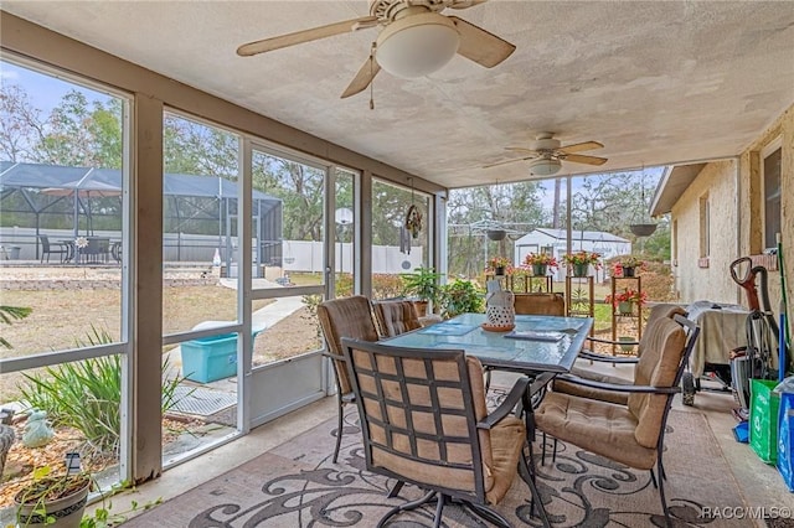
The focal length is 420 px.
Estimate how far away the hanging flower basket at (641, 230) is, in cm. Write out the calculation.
Edges: (629, 228), (656, 228)
Physical span ≈ 33.5 cm
Span in the image = 656 - 629 = 27 px
Distance from the camera = focal length · physical span / span in the image = 420 · 33.5 / 27 = 521.1 cm
